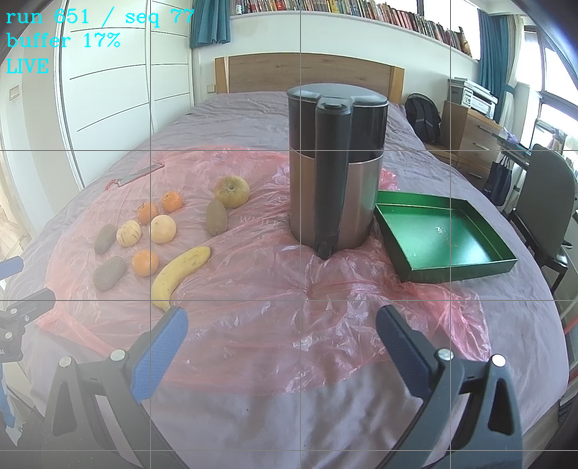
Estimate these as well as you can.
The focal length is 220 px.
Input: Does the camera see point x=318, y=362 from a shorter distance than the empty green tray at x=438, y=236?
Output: Yes.
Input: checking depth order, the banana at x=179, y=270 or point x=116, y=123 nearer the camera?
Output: The nearer one is the banana at x=179, y=270.
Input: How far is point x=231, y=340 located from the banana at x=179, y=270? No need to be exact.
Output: Roughly 13 centimetres.
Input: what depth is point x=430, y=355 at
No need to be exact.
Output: Around 6 centimetres.
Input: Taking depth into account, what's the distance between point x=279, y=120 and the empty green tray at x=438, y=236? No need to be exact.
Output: Just about 94 centimetres.
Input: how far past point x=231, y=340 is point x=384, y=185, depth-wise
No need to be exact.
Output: 22 centimetres, approximately.
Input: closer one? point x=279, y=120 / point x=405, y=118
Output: Point x=279, y=120 is closer.
